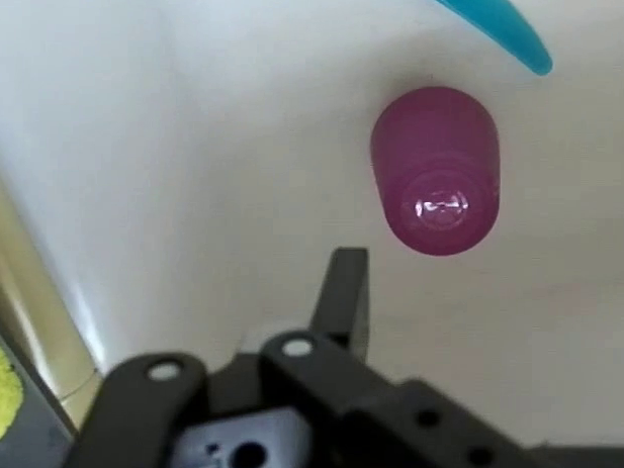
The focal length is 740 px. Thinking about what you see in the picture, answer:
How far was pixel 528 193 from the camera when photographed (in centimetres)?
43.8

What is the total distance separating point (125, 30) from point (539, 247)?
269 millimetres

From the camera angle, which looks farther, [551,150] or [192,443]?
[551,150]

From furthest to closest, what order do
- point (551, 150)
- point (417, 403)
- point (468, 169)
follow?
1. point (551, 150)
2. point (468, 169)
3. point (417, 403)

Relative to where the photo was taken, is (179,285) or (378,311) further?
(378,311)

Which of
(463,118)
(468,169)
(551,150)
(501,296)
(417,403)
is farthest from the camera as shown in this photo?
(501,296)

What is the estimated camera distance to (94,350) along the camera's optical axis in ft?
1.074

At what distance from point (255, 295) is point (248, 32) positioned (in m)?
0.171

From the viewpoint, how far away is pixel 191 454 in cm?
11.1

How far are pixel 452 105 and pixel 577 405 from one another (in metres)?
0.249

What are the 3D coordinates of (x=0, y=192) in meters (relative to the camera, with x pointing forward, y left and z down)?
(0.292, 0.112, -0.016)

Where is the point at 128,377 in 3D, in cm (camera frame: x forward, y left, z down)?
(11.2, 2.5, 2.0)

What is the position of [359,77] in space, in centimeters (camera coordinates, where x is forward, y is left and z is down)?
(41.6, -2.7, -8.9)

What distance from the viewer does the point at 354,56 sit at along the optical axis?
16.16 inches

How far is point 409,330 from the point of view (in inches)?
19.47

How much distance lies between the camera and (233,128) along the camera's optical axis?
44.0cm

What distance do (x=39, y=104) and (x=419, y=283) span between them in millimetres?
260

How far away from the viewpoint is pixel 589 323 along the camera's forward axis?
1.564 feet

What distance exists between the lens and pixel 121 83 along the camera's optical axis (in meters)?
0.354

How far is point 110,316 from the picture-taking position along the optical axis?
12.99 inches

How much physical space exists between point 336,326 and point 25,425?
0.151 m

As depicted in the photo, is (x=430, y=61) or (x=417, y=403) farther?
(x=430, y=61)

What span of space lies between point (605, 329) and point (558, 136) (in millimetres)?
144
